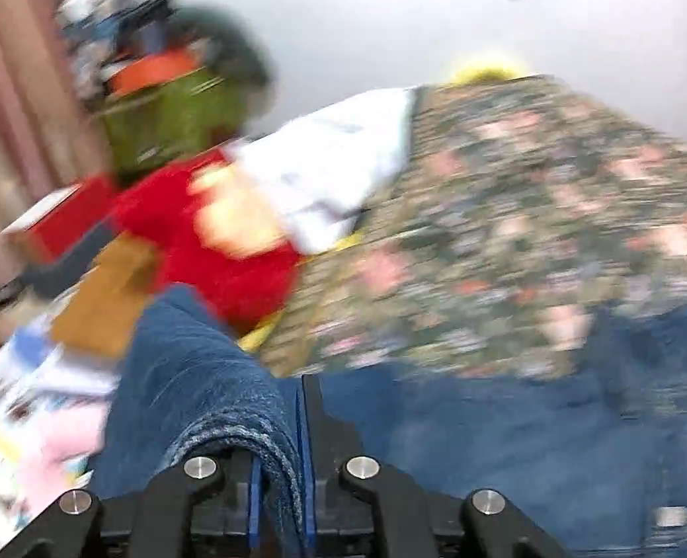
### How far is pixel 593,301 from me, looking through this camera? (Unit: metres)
0.348m

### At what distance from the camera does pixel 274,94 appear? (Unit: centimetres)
156.5cm

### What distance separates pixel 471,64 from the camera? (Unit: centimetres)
128.5cm

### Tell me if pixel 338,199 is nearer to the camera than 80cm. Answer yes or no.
yes

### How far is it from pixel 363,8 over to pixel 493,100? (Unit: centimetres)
90.8cm

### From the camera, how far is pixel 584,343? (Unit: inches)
12.3in

